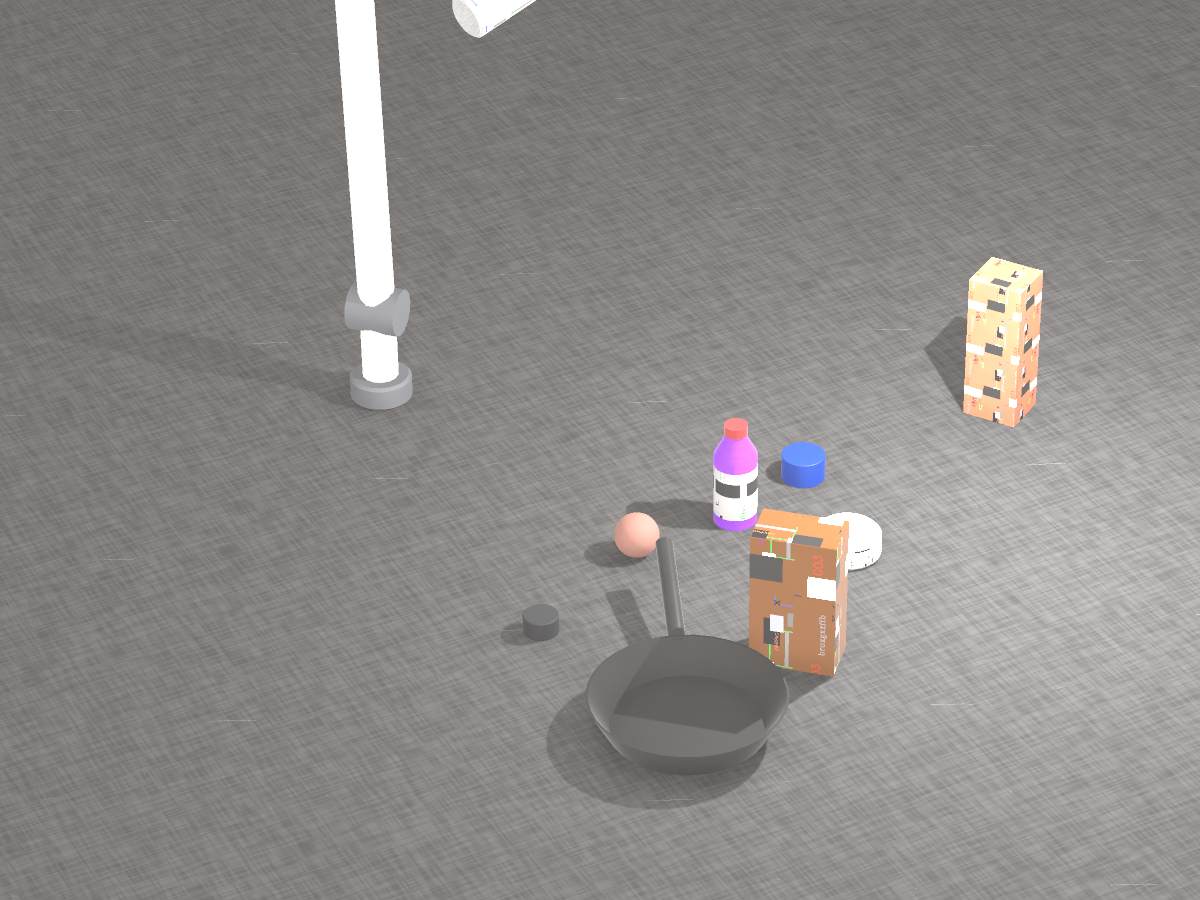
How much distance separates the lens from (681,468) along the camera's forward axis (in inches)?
202.22

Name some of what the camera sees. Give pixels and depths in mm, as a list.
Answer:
- box (799, 590): 4699 mm
- pan (686, 694): 4721 mm

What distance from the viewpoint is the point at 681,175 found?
578.4 centimetres

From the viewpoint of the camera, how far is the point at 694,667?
4752 millimetres

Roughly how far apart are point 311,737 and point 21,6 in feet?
6.530

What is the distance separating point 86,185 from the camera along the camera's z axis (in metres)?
5.780

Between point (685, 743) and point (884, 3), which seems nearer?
point (685, 743)

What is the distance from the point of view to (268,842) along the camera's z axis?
4.503 meters

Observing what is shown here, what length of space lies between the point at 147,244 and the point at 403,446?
25.86 inches

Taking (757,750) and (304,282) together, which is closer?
(757,750)

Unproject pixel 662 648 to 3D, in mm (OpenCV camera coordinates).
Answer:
(75, 238, 4749)

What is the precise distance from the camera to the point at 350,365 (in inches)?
210.90

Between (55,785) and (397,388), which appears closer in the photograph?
(55,785)

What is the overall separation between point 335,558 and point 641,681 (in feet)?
1.541

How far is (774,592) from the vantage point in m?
4.711

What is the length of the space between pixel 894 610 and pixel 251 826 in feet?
2.833

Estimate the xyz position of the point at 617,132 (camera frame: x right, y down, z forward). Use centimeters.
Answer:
(2.6, -47.2, 589.5)

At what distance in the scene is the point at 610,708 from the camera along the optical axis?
4696 mm
